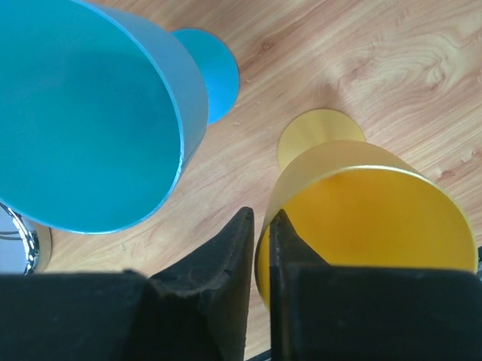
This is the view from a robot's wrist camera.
If a cloth is pulled across the picture starting from the right edge, which gets covered first: the blue cup near (91, 93) or the yellow cup near (375, 217)?
A) the blue cup
B) the yellow cup
Answer: B)
A guess about which side of the yellow cup near (375, 217) the blue cup near (91, 93) is on turned out incorrect. Which side was guessed, left or right?
A) left
B) right
Answer: B)
